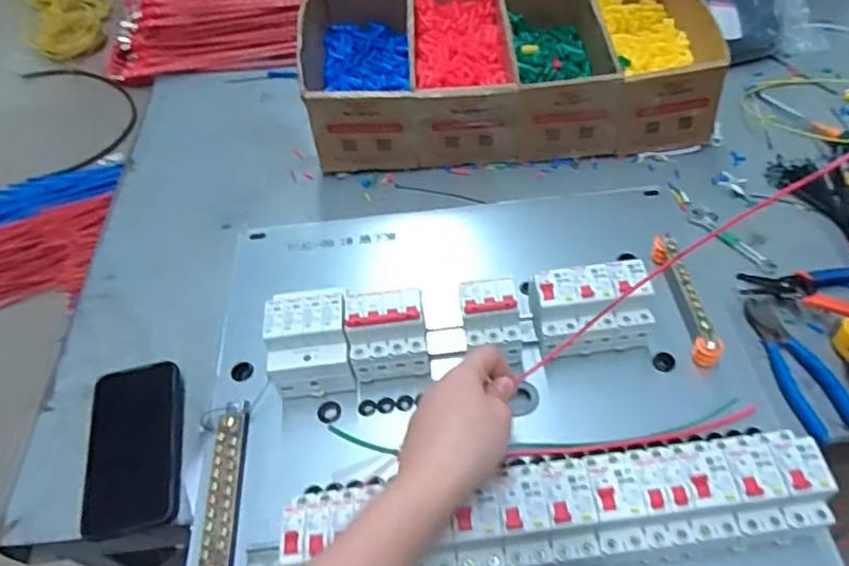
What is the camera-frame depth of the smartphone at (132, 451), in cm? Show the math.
Edges: (139, 367), (129, 534)
True span across the view: about 15.7 cm
Span in pixels = sqrt((139 - 129)^2 + (534 - 367)^2) = 167 px
Focal length: about 620 px
Depth = focal length * true span / span in pixels = 620 * 15.7 / 167 = 58.3 cm
